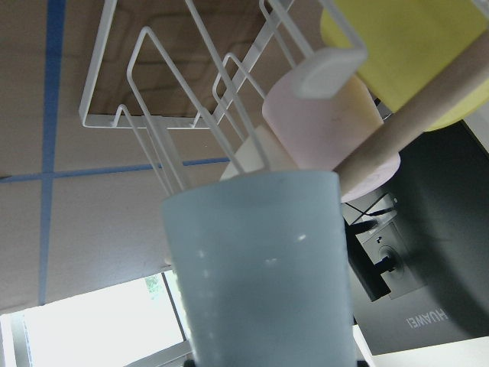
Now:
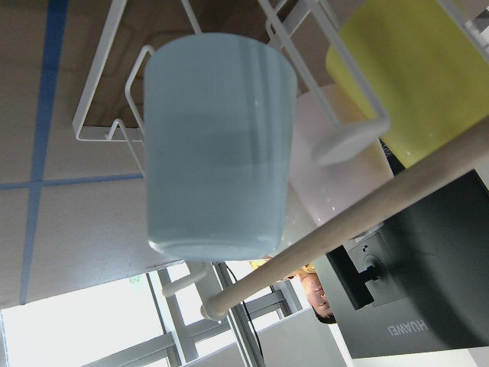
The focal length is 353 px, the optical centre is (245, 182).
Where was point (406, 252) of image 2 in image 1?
[421, 240]
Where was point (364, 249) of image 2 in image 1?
[379, 241]
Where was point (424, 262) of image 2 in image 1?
[440, 249]
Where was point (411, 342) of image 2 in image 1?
[431, 333]
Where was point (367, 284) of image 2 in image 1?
[383, 275]
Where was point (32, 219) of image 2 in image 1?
[46, 213]
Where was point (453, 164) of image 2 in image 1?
[438, 100]
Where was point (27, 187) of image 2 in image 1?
[40, 179]
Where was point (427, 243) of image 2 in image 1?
[441, 229]
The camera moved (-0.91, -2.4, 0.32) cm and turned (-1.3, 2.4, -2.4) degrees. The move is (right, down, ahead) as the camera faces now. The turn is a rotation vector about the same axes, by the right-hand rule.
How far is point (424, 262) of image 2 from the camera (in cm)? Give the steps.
Same point in image 1: (440, 249)
Lens distortion: small
Corrected for the turn = (440, 249) rotated by (1.3, -2.4, 2.4) degrees = (418, 247)
Shift in y = 247 - 262 = -15 px
Pixels from centre = 247 - 182 = 65 px
Depth = (focal length * move down - pixels from centre * move ahead) / shift = (353 * (-2.4) - 65 * 0.32) / (-15) = (-847.2 - 20.8) / (-15) = -868 / (-15) = 57.9 cm
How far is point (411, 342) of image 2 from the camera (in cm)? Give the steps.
Same point in image 1: (431, 333)
Lens distortion: small
Corrected for the turn = (431, 333) rotated by (1.3, -2.4, 2.4) degrees = (405, 328)
Shift in y = 328 - 342 = -14 px
Pixels from centre = 328 - 182 = 146 px
Depth = (focal length * move down - pixels from centre * move ahead) / shift = (353 * (-2.4) - 146 * 0.32) / (-14) = (-847.2 - 46.72) / (-14) = -893.92 / (-14) = 63.9 cm
